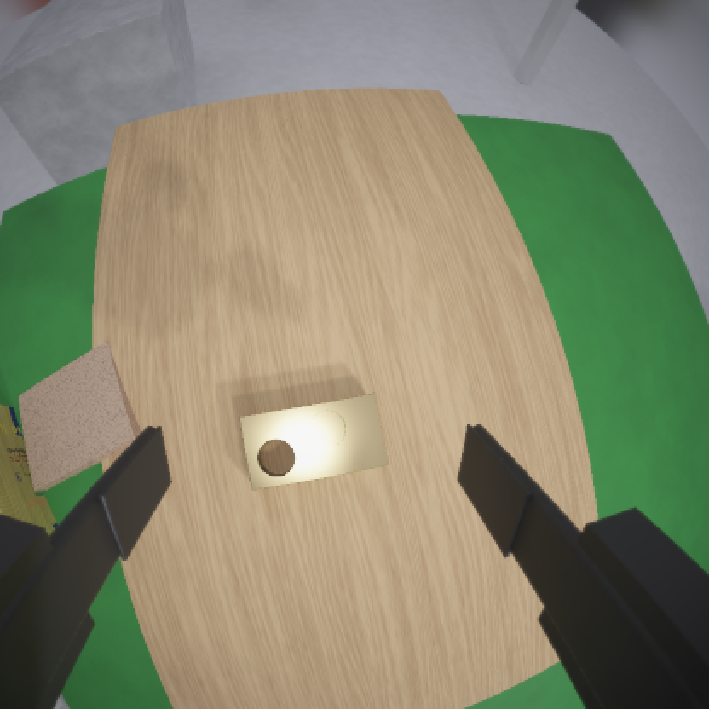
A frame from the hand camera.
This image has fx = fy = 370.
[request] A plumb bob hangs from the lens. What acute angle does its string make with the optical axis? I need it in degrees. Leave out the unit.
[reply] 17
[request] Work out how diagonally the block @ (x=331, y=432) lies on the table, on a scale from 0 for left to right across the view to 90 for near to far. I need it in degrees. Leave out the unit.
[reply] 12
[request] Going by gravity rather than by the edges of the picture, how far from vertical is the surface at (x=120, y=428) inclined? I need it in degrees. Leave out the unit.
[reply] 78
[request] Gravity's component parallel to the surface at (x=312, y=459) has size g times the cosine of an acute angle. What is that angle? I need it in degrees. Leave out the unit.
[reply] 90
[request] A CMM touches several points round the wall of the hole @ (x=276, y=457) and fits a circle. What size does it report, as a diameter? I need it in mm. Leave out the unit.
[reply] 23
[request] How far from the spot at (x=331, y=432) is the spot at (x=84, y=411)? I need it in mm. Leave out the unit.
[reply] 175
